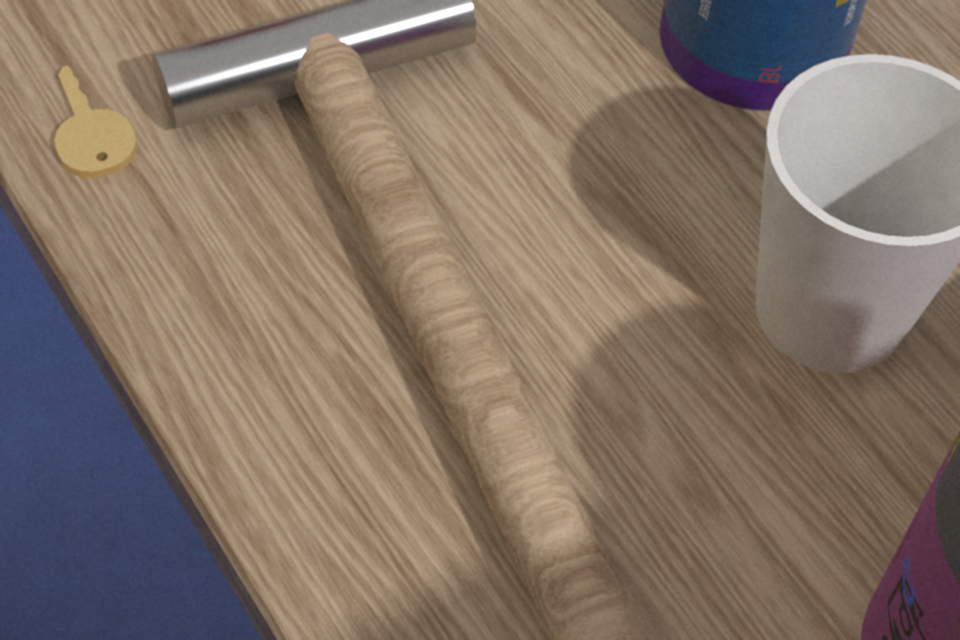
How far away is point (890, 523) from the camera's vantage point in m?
0.533

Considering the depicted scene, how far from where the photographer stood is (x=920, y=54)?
25.18 inches

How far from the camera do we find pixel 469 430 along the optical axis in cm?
52.2

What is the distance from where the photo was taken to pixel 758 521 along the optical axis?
1.744ft

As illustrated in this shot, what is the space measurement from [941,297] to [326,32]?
22.5 centimetres

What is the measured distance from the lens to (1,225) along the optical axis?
1.665 meters

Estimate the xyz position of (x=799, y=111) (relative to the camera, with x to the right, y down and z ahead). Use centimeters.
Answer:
(9.6, -6.2, 52.6)

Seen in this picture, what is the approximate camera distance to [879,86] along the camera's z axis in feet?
1.741

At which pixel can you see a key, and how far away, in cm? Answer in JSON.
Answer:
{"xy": [92, 135], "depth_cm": 60.0}

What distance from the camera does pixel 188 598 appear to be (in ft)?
4.791

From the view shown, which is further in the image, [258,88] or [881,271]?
[258,88]

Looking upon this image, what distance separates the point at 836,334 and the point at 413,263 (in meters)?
0.132

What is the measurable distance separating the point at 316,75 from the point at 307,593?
0.181 metres

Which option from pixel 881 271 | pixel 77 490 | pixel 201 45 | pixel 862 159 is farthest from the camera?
pixel 77 490

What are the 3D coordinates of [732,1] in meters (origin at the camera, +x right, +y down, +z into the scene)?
(0.084, -0.105, 0.582)

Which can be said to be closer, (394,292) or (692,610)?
(692,610)

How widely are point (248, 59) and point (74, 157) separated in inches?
2.66

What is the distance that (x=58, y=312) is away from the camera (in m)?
1.613
